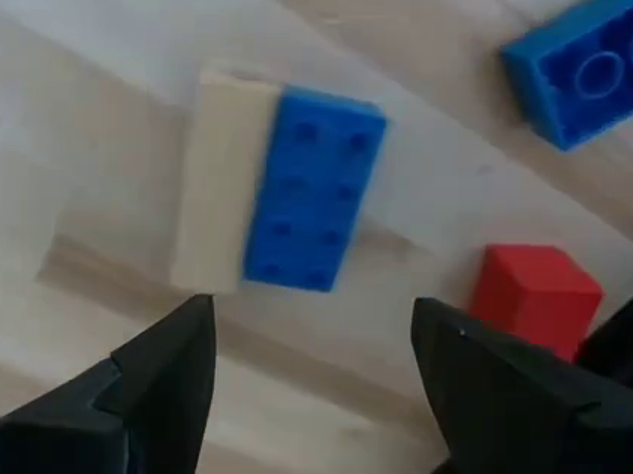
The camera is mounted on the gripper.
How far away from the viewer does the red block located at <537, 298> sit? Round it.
7in
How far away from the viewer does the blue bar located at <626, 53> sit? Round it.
6in
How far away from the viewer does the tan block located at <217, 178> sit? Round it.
6in
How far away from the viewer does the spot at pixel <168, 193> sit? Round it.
7in
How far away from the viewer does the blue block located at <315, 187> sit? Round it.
6in
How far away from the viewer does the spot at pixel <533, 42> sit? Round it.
6in
